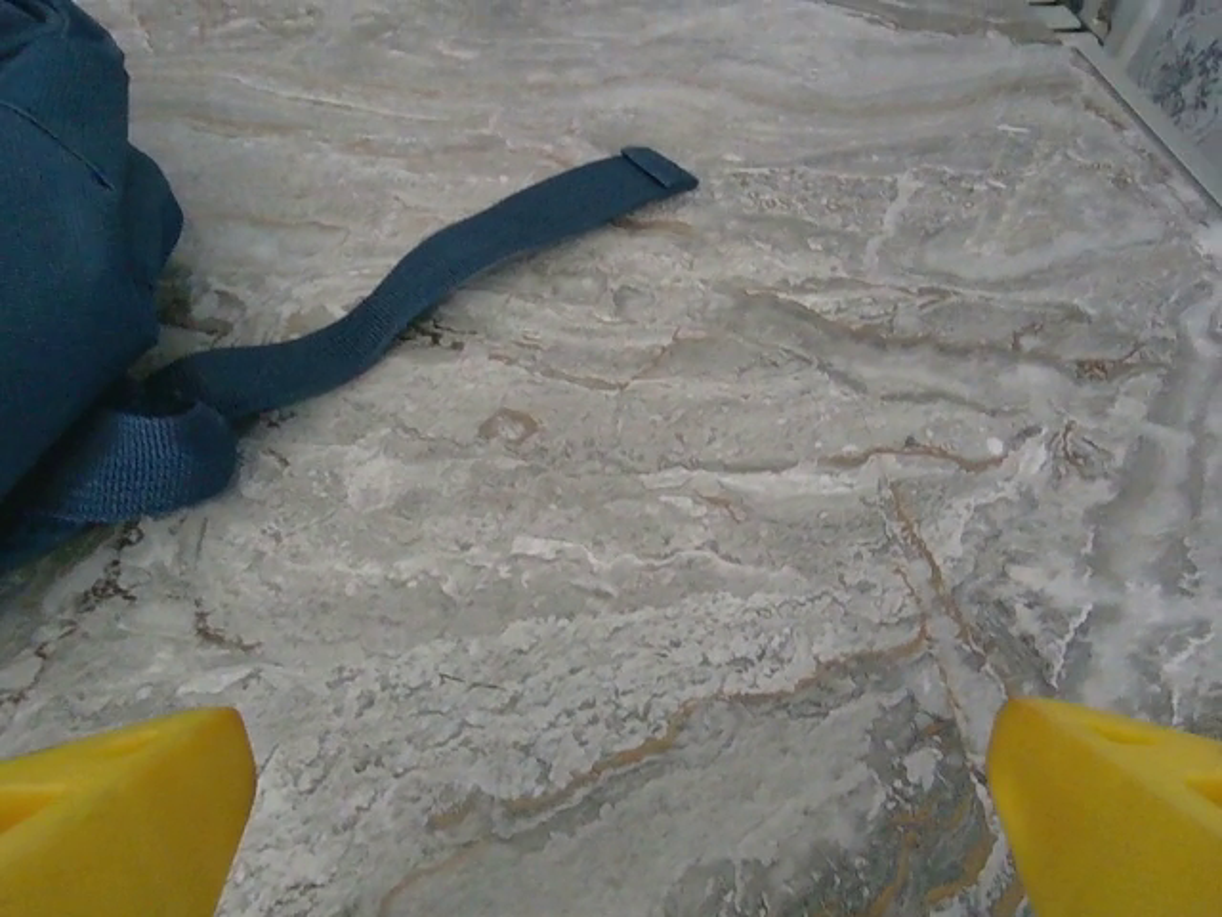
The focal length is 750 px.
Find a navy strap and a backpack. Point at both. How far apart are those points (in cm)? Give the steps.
Navy strap: at (155, 453), depth ~ 15.9 cm
Backpack: at (104, 447), depth ~ 15.5 cm
Difference across the image ~ 0.9 cm
Depth difference = 15.9 - 15.5 = 0.4 cm
Distance = sqrt(difference across the image**2 + depth difference**2) = sqrt(0.9**2 + 0.4**2) = 1.0 cm
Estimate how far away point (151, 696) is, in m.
0.151
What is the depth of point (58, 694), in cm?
15.1
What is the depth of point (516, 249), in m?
0.224
